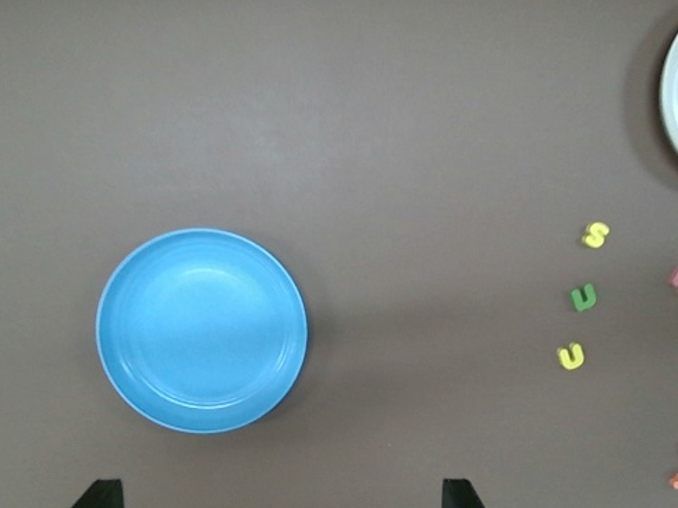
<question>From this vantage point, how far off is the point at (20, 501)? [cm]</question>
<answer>~51.3 centimeters</answer>
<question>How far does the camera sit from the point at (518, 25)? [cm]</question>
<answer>~53.9 centimeters</answer>
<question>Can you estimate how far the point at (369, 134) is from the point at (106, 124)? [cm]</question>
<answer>~24.8 centimeters</answer>
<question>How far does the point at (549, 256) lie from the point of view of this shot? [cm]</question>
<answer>~55.7 centimeters</answer>
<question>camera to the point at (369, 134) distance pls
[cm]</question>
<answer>~53.0 centimeters</answer>
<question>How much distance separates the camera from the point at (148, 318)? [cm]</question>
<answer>~51.2 centimeters</answer>
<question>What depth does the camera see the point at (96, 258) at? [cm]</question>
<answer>~50.9 centimeters</answer>
